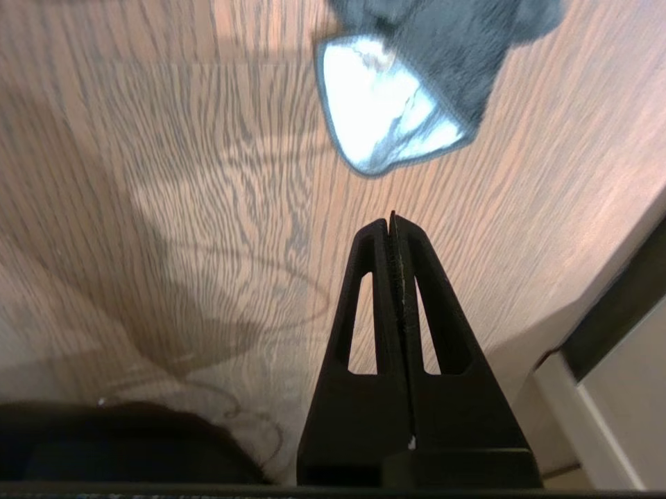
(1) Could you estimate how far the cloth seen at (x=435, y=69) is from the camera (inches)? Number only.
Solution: 9.3
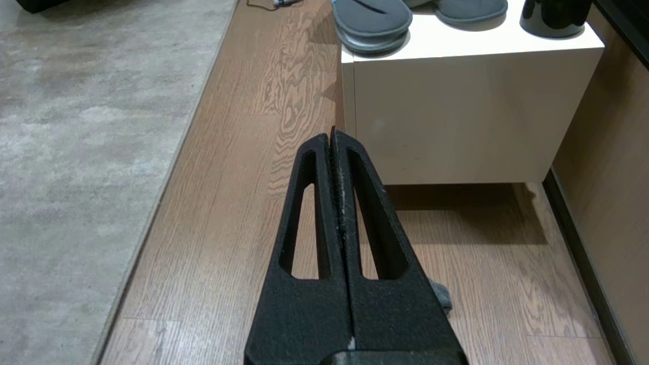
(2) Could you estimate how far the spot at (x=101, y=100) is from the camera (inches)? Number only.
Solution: 51.1
